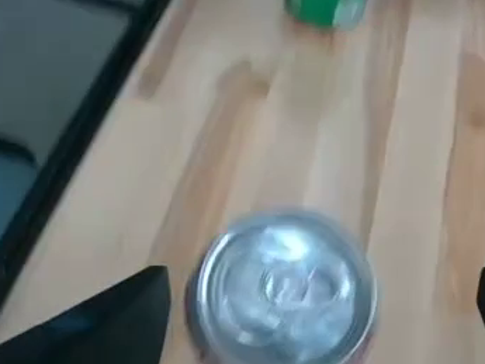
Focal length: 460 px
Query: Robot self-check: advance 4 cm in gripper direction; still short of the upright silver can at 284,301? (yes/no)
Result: No.
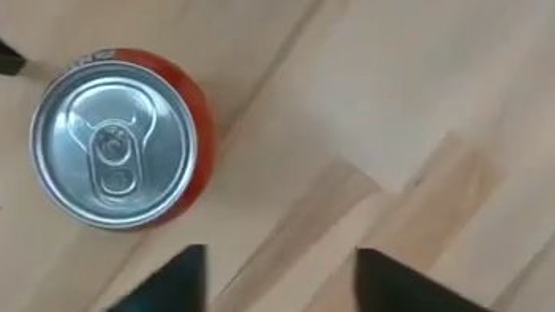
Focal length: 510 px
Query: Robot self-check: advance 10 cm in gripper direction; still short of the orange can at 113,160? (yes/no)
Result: No.
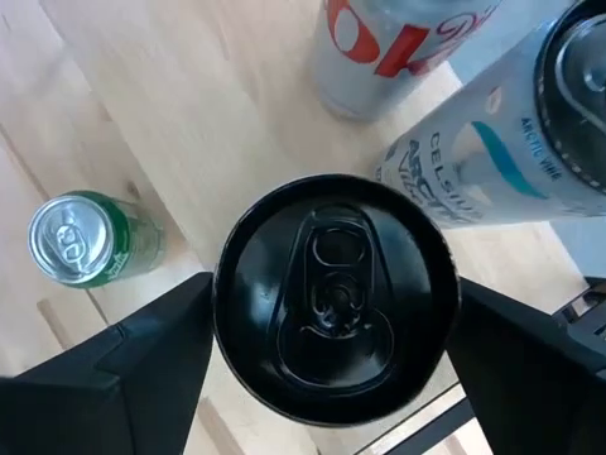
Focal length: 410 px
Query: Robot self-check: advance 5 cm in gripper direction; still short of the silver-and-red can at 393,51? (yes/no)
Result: Yes.
